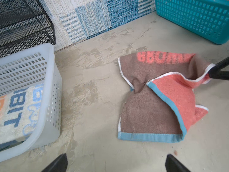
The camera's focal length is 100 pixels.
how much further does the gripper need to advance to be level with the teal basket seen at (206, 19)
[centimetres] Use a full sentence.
Moving straight along its axis, the tool tip reaches the level of the teal basket seen at (206, 19) after 28.1 cm.
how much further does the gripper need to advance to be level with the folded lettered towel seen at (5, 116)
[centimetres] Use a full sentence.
Moving straight along its axis, the tool tip reaches the level of the folded lettered towel seen at (5, 116) after 14.4 cm.
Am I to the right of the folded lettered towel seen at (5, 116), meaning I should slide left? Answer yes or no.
yes
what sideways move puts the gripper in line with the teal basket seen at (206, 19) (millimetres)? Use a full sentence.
The horizontal offset in the image from the tool tip to the teal basket seen at (206, 19) is 262 mm right.
